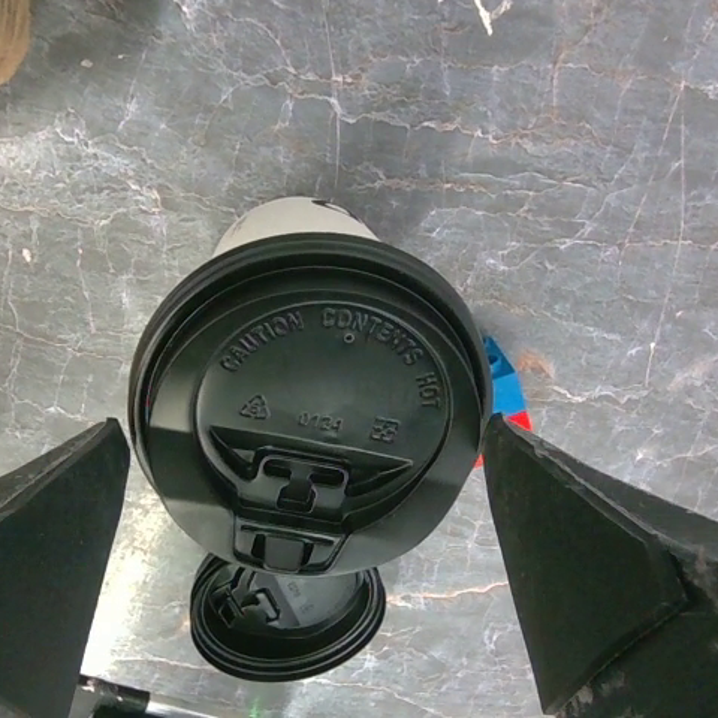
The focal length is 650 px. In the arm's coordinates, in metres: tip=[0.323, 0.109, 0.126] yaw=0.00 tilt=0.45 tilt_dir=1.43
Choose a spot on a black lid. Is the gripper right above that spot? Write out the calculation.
Black lid: at (311, 382)
Where the gripper would land: (303, 428)
Offset right in the image: about 0.002 m
Offset up in the image: about 0.013 m
Image right, in the arm's axes = (cos(yaw), sin(yaw)) = (cos(0.00), sin(0.00)) = (1.000, 0.000)
Image up, in the arm's axes = (-sin(yaw), cos(yaw)) = (0.000, 1.000)
Move = offset right * image right + offset up * image up = 0.002 * (1.000, 0.000) + 0.013 * (0.000, 1.000) = (0.002, 0.013) m
Goal = tip + move = (0.323, 0.109) + (0.002, 0.013) = (0.325, 0.122) m
Distance to move = sqrt(0.002^2 + 0.013^2) = 0.013 m
Lined up (within 0.02 m)? 0.013 < 0.02, so yes
